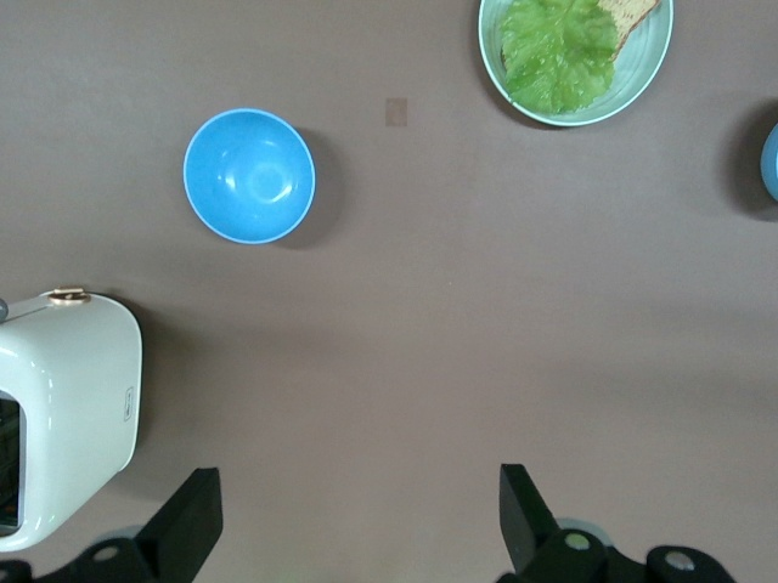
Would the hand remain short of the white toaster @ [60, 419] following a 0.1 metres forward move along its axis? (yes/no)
Yes

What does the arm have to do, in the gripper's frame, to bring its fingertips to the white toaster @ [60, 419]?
Left 0.300 metres, down 0.076 metres and forward 0.264 metres

